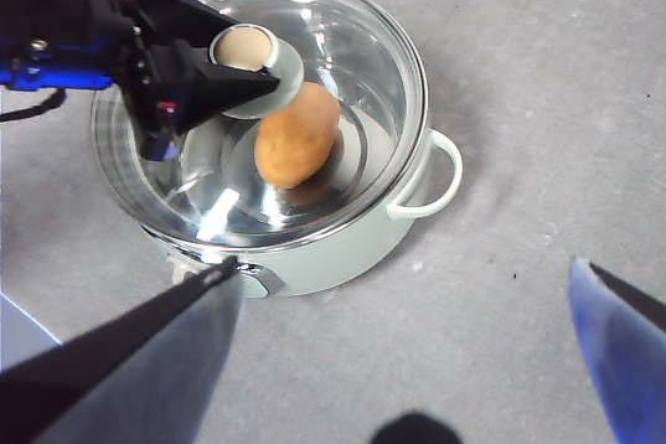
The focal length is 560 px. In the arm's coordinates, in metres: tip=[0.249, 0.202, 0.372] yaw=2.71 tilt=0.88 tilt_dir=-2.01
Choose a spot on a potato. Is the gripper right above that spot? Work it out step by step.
Potato: pixel (298, 133)
Spot straight below the gripper: (392, 415)
Gap right in the image ≈ -0.080 m
Gap up in the image ≈ 0.190 m
Image right, in the arm's axes = (cos(yaw), sin(yaw)) = (cos(2.71), sin(2.71)) = (-0.908, 0.418)
Image up, in the arm's axes = (-sin(yaw), cos(yaw)) = (-0.418, -0.908)
Move = gap right * image right + gap up * image up = -0.080 * (-0.908, 0.418) + 0.190 * (-0.418, -0.908) = (-0.007, -0.206) m
Goal = tip + move = (0.249, 0.202) + (-0.007, -0.206) = (0.242, -0.004) m
Distance to move = sqrt((-0.007)^2 + (-0.206)^2) = 0.206 m
Lined up (within 0.02 m)? 0.206 >= 0.02, so no
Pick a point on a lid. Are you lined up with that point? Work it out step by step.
Lid: pixel (335, 53)
Spot straight below the gripper: (392, 415)
Gap right in the image ≈ -0.057 m
Gap up in the image ≈ 0.270 m
Image right, in the arm's axes = (cos(yaw), sin(yaw)) = (cos(2.71), sin(2.71)) = (-0.908, 0.418)
Image up, in the arm's axes = (-sin(yaw), cos(yaw)) = (-0.418, -0.908)
Move = gap right * image right + gap up * image up = -0.057 * (-0.908, 0.418) + 0.270 * (-0.418, -0.908) = (-0.061, -0.269) m
Goal = tip + move = (0.249, 0.202) + (-0.061, -0.269) = (0.188, -0.067) m
Distance to move = sqrt((-0.061)^2 + (-0.269)^2) = 0.276 m
Lined up (within 0.02 m)? 0.276 >= 0.02, so no
